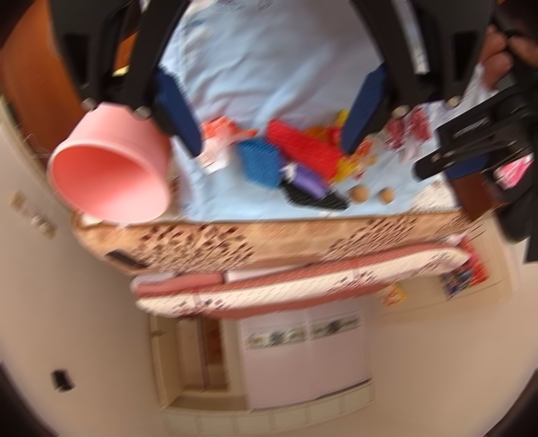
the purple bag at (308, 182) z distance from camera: 27 cm
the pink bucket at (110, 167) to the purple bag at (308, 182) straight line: 39 cm
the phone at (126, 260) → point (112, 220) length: 28 cm
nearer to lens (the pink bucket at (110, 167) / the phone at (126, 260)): the pink bucket
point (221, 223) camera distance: 50 cm
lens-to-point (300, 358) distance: 216 cm
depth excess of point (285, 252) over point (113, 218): 31 cm
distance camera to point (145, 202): 33 cm
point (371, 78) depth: 6 cm
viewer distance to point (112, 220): 31 cm
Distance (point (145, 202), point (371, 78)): 39 cm
